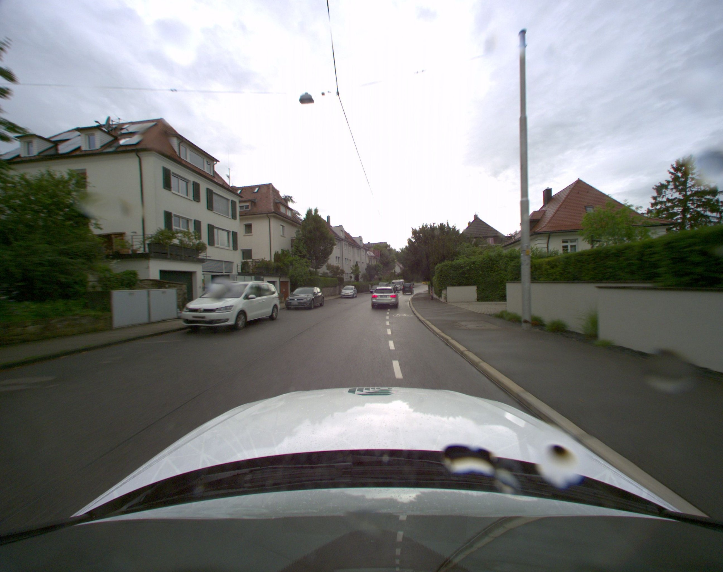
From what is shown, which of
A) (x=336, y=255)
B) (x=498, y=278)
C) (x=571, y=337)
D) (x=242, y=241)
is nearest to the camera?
(x=571, y=337)

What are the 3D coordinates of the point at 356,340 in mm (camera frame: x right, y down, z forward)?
(-266, 1514, 7405)

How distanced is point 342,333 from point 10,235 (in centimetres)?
1114

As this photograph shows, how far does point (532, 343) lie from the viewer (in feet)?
19.9

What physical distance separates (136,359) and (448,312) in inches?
456

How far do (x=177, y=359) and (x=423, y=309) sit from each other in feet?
41.5

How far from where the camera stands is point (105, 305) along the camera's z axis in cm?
886

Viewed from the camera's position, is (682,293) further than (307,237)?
No

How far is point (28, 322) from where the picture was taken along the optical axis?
22.3ft

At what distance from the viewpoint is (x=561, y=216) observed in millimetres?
24264

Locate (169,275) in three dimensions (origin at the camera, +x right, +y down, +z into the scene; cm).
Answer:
(-1120, -49, 1534)

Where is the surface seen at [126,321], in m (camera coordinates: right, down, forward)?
(-8.30, 1.28, 9.35)

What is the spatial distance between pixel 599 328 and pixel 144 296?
14141 millimetres

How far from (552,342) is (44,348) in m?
11.2

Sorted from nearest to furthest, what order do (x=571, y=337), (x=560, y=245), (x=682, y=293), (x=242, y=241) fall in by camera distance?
(x=682, y=293), (x=571, y=337), (x=560, y=245), (x=242, y=241)

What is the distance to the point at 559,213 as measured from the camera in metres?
24.5

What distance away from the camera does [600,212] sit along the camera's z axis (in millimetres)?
19761

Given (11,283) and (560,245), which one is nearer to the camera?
(11,283)

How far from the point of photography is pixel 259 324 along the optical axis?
33.8 feet

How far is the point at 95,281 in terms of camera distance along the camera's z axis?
32.7 ft

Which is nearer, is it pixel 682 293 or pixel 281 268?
pixel 682 293

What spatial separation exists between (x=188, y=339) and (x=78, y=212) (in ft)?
30.9

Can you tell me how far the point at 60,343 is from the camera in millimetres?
6279
